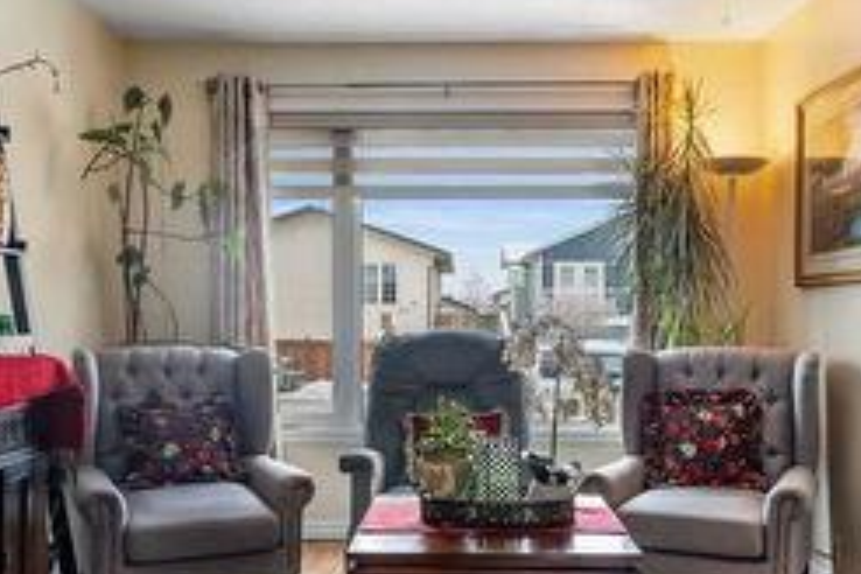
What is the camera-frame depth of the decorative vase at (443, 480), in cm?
281.2
